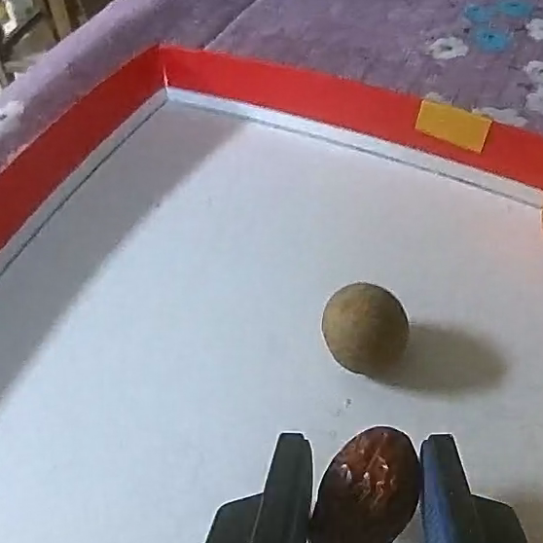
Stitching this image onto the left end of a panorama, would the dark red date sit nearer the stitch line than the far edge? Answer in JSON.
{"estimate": "yes"}

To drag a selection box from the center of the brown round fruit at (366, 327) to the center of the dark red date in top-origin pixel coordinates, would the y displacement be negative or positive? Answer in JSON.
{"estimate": "positive"}

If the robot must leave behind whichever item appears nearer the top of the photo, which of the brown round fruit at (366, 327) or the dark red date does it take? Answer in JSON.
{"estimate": "the dark red date"}

